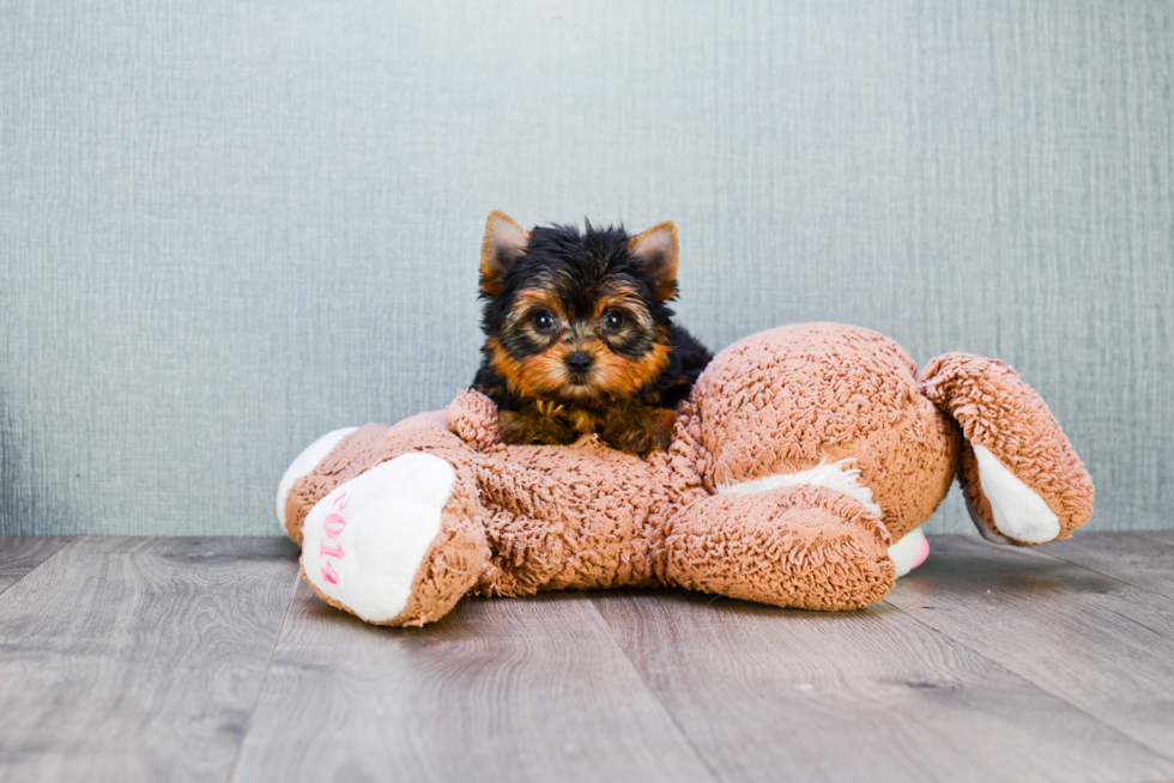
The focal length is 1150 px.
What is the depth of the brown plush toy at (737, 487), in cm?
53.6
